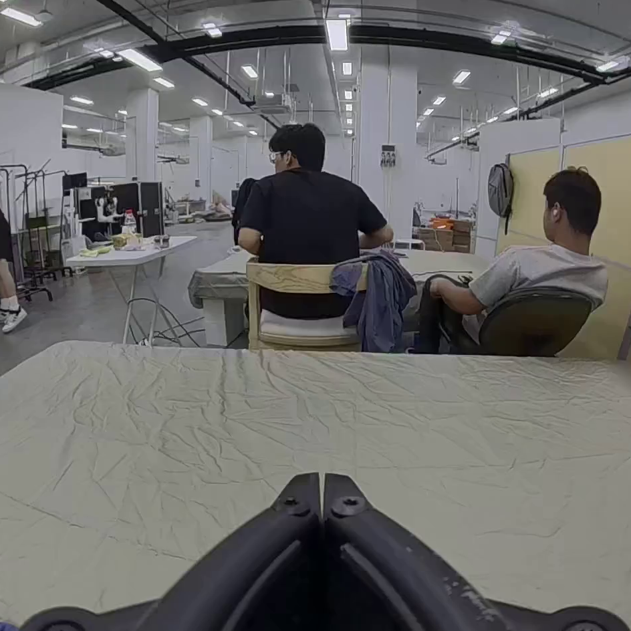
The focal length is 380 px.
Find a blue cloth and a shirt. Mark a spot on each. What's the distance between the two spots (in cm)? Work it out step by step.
Blue cloth: pixel (375, 312), depth ≈ 125.1 cm
Shirt: pixel (309, 216), depth ≈ 130.6 cm
Gap across the image ≈ 40.8 cm
Depth gap = 130.6 - 125.1 = 5.5 cm
Total distance = √(gap across the image² + depth gap²) = √(40.8² + 5.5²) = 41.2 cm
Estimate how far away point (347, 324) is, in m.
1.41
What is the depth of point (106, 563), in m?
0.39
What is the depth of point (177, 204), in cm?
730.9
